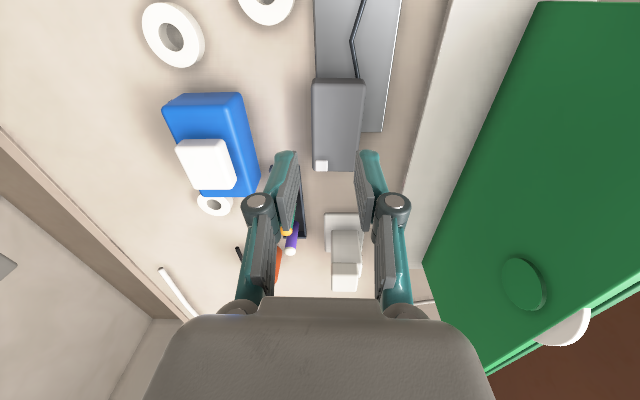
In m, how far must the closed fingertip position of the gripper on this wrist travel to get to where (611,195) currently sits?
0.227

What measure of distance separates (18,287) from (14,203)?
0.581 metres

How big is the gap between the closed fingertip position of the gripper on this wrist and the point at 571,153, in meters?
0.238

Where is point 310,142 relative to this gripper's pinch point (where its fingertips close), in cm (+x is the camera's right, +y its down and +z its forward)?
(-1.9, -8.3, 24.4)

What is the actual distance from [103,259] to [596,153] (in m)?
2.791

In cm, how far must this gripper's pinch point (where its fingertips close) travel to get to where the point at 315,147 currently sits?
21.2

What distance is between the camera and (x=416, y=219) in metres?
0.464

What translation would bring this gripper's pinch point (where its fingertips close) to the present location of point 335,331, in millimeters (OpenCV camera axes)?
(0, 41, -84)

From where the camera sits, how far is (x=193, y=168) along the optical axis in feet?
1.012

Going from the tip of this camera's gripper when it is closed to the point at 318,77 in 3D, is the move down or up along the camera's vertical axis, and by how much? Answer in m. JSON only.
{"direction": "up", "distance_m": 0.152}

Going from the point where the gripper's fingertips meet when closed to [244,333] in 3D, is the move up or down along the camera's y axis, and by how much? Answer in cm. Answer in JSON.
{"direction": "down", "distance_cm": 4.1}

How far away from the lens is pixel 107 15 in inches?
10.95

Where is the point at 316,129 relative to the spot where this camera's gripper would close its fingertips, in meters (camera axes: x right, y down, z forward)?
(-0.008, -0.086, 0.183)

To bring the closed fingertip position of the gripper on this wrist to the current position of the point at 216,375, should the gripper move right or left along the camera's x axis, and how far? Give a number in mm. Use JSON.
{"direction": "left", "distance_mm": 24}

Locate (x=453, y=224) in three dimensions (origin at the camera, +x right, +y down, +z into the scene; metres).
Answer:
(0.237, 0.044, 0.411)

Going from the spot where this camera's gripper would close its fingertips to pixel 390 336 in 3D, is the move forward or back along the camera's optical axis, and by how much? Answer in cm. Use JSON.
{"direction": "back", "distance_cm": 8.6}

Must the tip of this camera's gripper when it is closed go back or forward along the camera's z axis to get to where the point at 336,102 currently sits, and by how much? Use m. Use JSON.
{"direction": "forward", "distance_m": 0.159}

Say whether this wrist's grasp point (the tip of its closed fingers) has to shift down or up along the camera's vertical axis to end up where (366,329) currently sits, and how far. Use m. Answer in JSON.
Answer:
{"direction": "down", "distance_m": 0.040}

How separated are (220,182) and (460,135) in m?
0.356

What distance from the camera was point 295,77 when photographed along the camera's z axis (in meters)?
0.316
